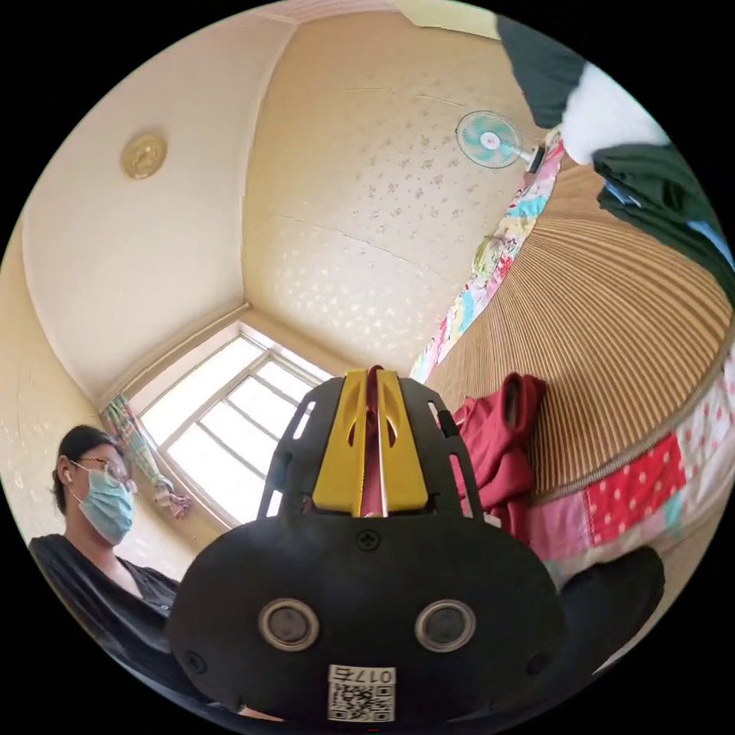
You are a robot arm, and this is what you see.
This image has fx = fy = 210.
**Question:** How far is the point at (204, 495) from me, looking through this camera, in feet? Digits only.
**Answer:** 4.5

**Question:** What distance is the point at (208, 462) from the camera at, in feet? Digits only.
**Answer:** 5.3

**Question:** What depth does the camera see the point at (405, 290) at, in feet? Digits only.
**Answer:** 5.9

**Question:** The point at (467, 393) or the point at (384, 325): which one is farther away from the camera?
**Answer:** point at (384, 325)

